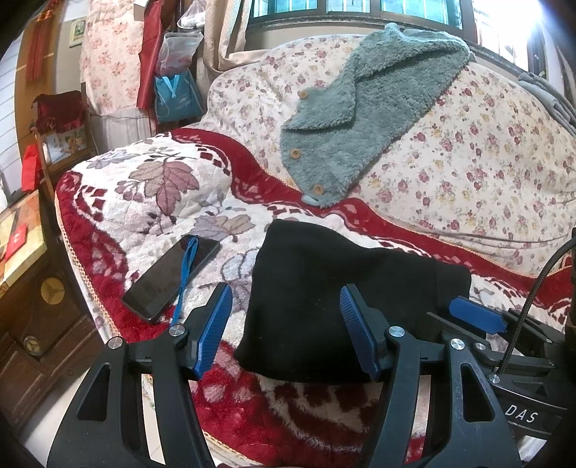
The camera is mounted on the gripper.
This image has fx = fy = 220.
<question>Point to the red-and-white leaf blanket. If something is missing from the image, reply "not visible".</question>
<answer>[151, 202]</answer>
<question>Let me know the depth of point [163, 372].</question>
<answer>approximately 5.3 cm</answer>
